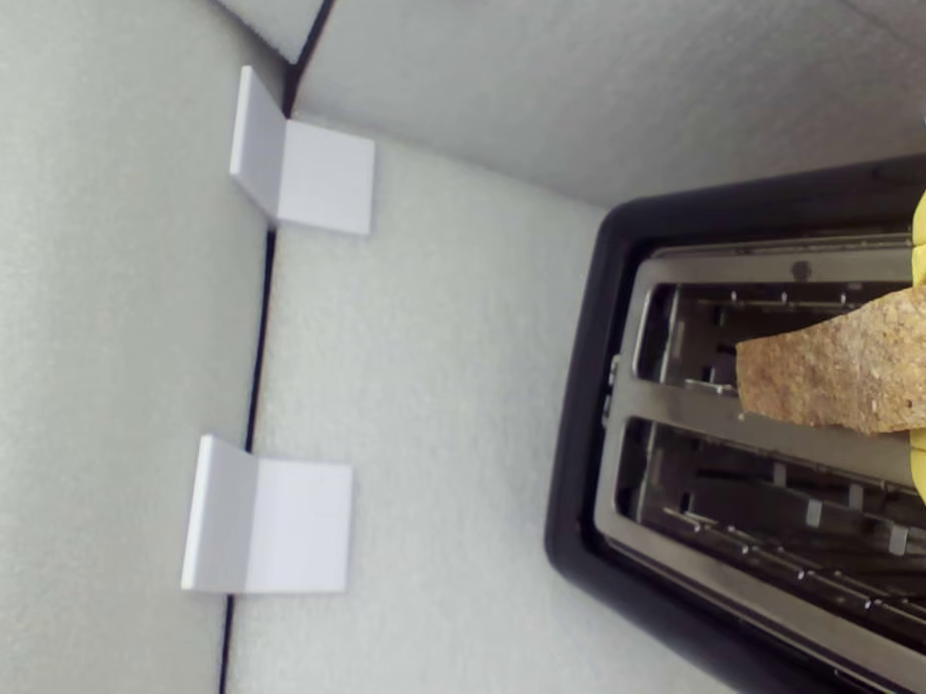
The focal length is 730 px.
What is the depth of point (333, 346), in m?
0.45
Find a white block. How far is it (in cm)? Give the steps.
Location: (268, 522)
Edges: (190, 511), (349, 532)
Size in the image = √((349 - 190)² + (532 - 511)²) = 160 px
Physical size ≈ 8.7 cm
Depth = focal length × physical size / size in the image = 730 × 8.7 / 160 = 39.7 cm
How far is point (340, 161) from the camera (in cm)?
47.0
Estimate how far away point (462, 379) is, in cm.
48.5
